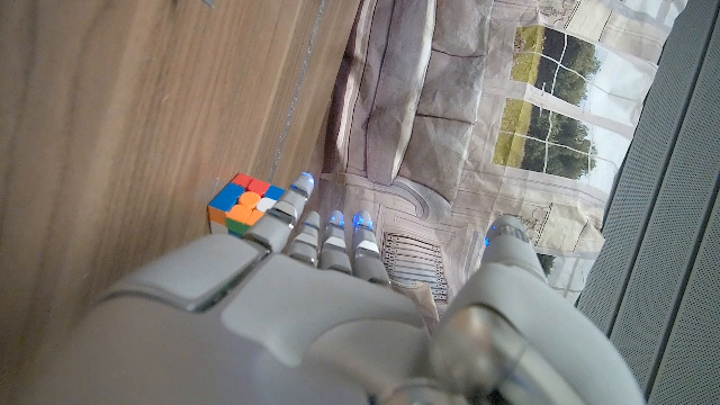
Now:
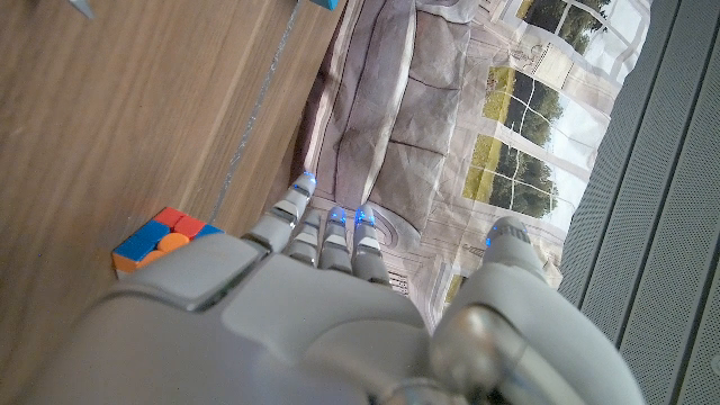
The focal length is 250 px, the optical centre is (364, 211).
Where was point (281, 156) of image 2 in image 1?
[315, 139]
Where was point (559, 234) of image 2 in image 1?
[600, 195]
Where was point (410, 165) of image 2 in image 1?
[437, 137]
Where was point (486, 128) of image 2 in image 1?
[515, 92]
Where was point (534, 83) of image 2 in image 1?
[567, 39]
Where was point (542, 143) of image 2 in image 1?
[578, 101]
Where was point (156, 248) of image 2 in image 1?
[238, 202]
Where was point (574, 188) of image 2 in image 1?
[615, 146]
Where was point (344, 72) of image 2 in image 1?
[368, 52]
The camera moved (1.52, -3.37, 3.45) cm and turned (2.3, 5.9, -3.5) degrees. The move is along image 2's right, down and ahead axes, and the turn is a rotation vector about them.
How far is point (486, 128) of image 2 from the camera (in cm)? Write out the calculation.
Match in image 1: (515, 92)
Lens distortion: small, but non-square pixels can throw off triangulation
Depth by eye ≈ 62.3 cm
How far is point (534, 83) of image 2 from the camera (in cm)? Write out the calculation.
Match in image 1: (567, 39)
Lens distortion: small, but non-square pixels can throw off triangulation
Depth by eye ≈ 66.2 cm
